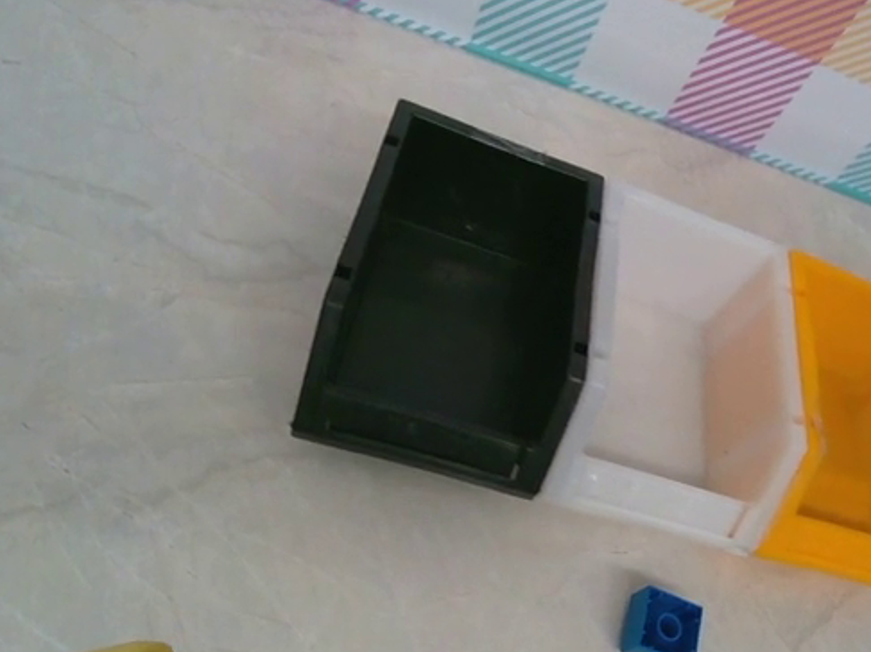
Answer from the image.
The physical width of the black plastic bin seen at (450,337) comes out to 12 centimeters.
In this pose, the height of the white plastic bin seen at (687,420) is 8 centimeters.
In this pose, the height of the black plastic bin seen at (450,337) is 9 centimeters.
